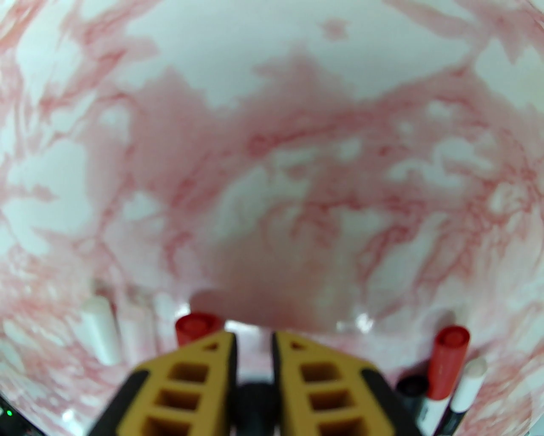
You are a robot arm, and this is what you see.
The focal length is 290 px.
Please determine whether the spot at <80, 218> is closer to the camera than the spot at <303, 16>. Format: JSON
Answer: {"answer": false}
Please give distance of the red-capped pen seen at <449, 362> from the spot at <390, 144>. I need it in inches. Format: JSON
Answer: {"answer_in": 4}
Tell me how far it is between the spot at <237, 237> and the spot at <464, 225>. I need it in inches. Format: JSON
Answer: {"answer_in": 3}
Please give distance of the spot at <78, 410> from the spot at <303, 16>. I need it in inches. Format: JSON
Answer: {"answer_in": 12}
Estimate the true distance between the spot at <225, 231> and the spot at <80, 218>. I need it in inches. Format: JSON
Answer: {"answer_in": 3}
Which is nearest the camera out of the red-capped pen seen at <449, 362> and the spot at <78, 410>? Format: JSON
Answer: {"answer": "red-capped pen seen at <449, 362>"}
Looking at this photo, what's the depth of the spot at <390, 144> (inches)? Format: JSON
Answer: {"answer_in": 3}
